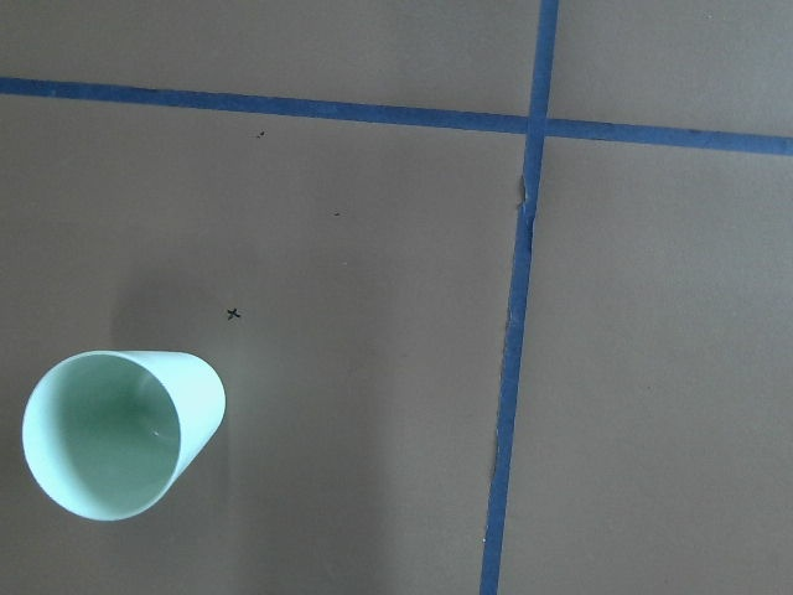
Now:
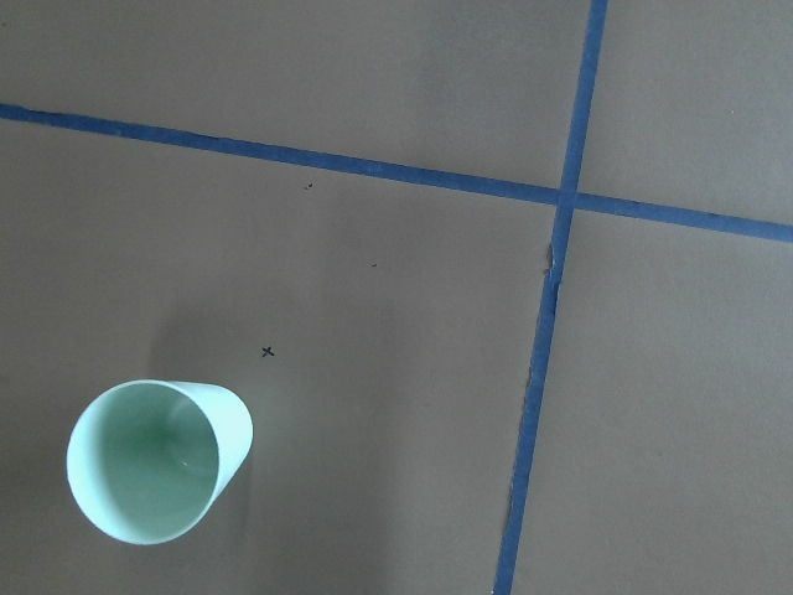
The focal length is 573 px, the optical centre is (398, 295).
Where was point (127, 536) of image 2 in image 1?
[94, 512]
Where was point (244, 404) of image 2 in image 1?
[213, 369]
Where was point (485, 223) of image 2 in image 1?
[451, 160]
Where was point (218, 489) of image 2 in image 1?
[185, 458]
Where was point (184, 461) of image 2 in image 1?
[155, 432]
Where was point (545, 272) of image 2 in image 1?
[518, 206]
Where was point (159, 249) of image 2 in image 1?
[109, 215]
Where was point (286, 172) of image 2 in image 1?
[235, 121]
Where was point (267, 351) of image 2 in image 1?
[232, 313]
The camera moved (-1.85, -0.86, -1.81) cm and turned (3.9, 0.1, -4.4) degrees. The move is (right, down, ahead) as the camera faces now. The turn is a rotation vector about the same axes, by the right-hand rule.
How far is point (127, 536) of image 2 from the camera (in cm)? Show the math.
Same point in image 1: (94, 512)
Lens distortion: small
Corrected for the turn = (94, 512) rotated by (-3.9, -0.1, 4.4) degrees = (67, 533)
Disparity in x = 67 - 127 = -60 px
Pixels from centre = 67 - 398 = -331 px
Depth = (focal length * move right - pixels from centre * move ahead) / disparity = (573 * (-1.85) - (-331) * (-1.81)) / (-60) = (-1060.05 - 599.11) / (-60) = -1659.16 / (-60) = 27.7 cm
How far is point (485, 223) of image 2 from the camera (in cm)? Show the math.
Same point in image 1: (451, 160)
Lens distortion: small
Corrected for the turn = (451, 160) rotated by (-3.9, -0.1, 4.4) degrees = (458, 205)
Disparity in x = 458 - 485 = -27 px
Pixels from centre = 458 - 398 = 60 px
Depth = (focal length * move right - pixels from centre * move ahead) / disparity = (573 * (-1.85) - 60 * (-1.81)) / (-27) = (-1060.05 - (-108.6)) / (-27) = -951.45 / (-27) = 35.2 cm
